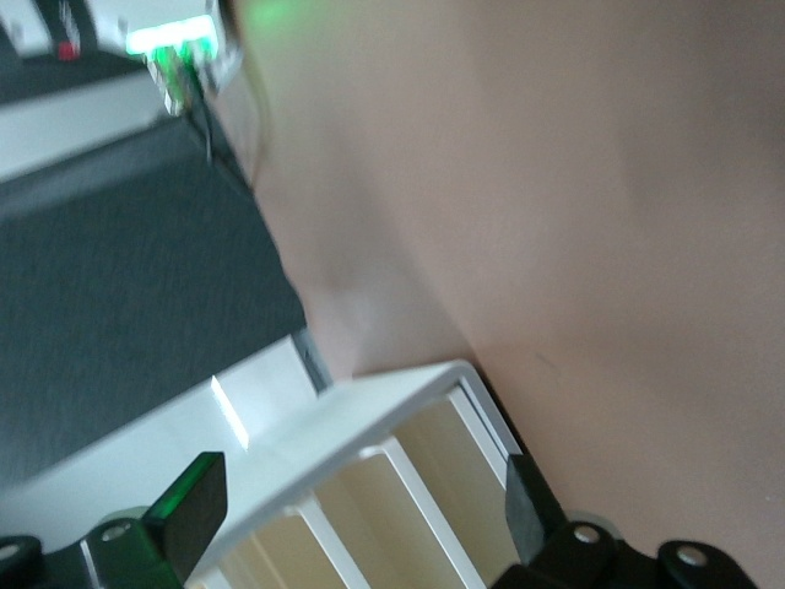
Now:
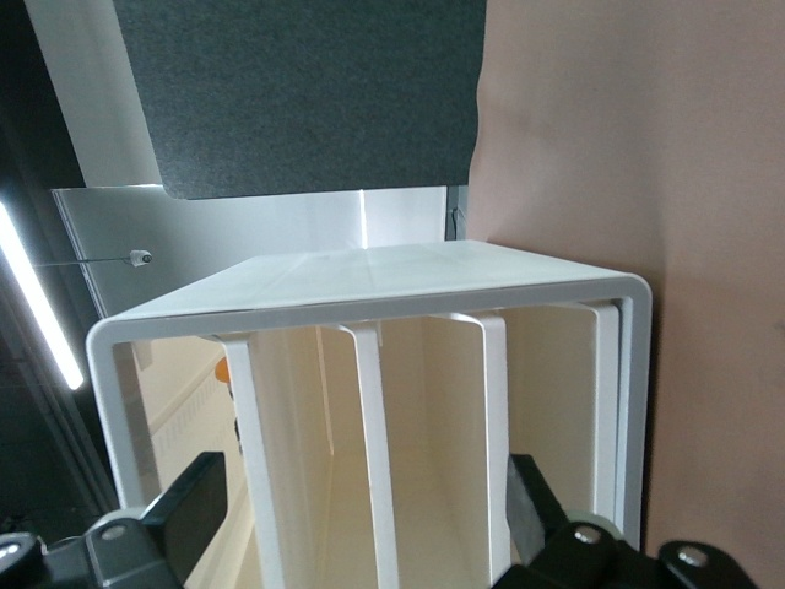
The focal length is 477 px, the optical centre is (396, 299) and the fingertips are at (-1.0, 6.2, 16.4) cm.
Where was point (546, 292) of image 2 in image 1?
[413, 400]
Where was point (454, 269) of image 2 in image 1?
[342, 416]
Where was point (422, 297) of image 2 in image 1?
[335, 452]
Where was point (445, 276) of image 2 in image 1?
[340, 426]
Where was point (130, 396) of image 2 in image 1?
out of view
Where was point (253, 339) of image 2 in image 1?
[222, 564]
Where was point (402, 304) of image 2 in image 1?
[322, 467]
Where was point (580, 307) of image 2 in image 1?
[439, 399]
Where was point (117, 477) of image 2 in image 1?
out of view
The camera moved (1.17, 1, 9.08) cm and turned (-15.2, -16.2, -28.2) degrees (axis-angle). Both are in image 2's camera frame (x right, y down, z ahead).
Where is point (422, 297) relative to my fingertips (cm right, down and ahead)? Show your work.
Match in image 1: (335, 452)
Lens distortion: small, but the parallax is too slight for a reliable depth
Depth by eye ≈ 24.1 cm
Right of the camera = (x − centre x) × depth ÷ focal length = (422 − 396) × 24.1 ÷ 477 = 1.3 cm
Down from the camera = (y − centre y) × depth ÷ focal length = (297 − 299) × 24.1 ÷ 477 = -0.1 cm
From the fingertips = (right, down, depth) − fingertips = (1.3, -0.1, 24.1) − (-1.0, 6.2, 16.4) = (2.3, -6.3, 7.7) cm
If I closed now, would that point be between the fingertips? no
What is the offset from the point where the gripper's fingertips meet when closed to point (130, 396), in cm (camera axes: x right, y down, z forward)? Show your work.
Match in image 1: out of view, so can't triangulate
Depth by eye ≈ 24.8 cm
Right of the camera ≈ -14.0 cm
Down from the camera ≈ 5.1 cm
From the fingertips = (right, down, depth) − fingertips = (-14.0, 5.1, 24.8) − (-1.0, 6.2, 16.4) = (-13.0, -1.1, 8.4) cm
If I closed now, would that point be between the fingertips? no
